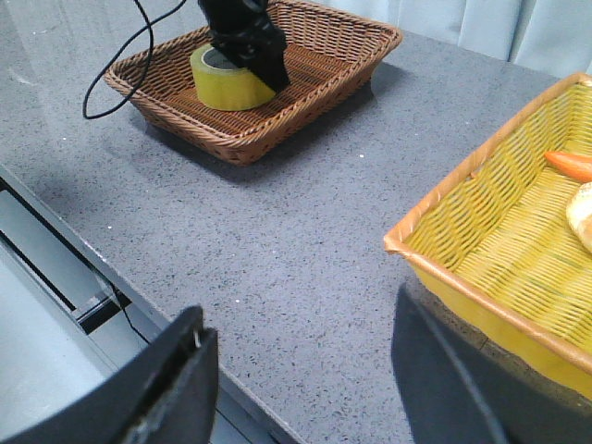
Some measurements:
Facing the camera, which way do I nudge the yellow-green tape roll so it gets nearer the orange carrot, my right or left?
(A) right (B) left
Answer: B
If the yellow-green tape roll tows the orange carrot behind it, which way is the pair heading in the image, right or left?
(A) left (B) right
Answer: A
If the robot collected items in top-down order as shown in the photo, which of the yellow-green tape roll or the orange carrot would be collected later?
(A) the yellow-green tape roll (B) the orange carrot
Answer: B
